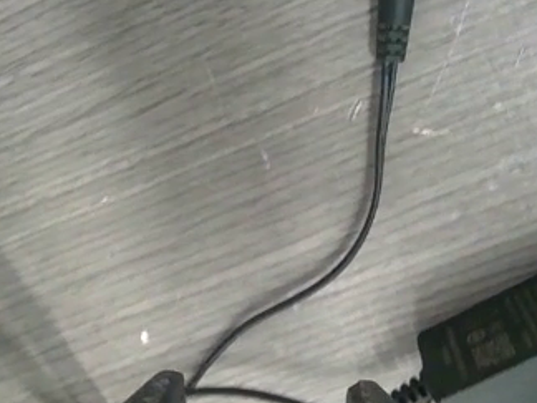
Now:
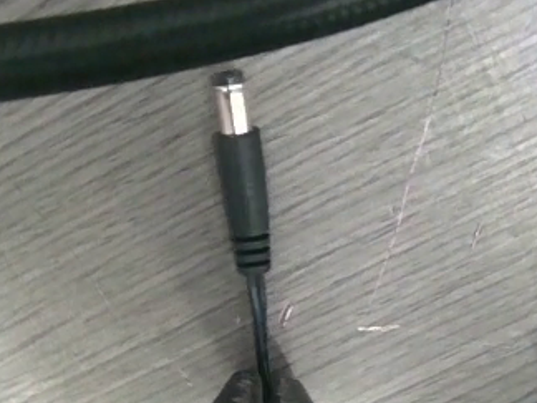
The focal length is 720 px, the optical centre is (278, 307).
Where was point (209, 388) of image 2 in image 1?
[283, 172]
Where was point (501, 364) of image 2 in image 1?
[530, 180]
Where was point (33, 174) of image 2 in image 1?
out of view
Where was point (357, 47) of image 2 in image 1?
out of view
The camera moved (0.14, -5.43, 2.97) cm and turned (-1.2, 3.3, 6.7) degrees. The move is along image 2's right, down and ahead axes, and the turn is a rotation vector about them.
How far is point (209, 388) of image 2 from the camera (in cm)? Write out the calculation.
Same point in image 1: (283, 172)
Lens distortion: small
Without the rotation = (283, 172) rotated by (1.2, -3.3, -6.7) degrees = (225, 159)
Shift in y = 159 − 388 = -229 px
Pixels from centre = 159 − 307 = -148 px
Depth = (focal length × move down − pixels from centre × move ahead) ÷ shift = (720 × (-5.43) − (-148) × 2.97) ÷ (-229) = (-3909.6 − (-439.56)) ÷ (-229) = -3470.04 ÷ (-229) = 15.2 cm
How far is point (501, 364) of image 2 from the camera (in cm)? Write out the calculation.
Same point in image 1: (530, 180)
Lens distortion: small
Without the rotation = (530, 180) rotated by (1.2, -3.3, -6.7) degrees = (468, 141)
Shift in y = 141 − 364 = -223 px
Pixels from centre = 141 − 307 = -166 px
Depth = (focal length × move down − pixels from centre × move ahead) ÷ shift = (720 × (-5.43) − (-166) × 2.97) ÷ (-223) = (-3909.6 − (-493.02)) ÷ (-223) = -3416.58 ÷ (-223) = 15.3 cm
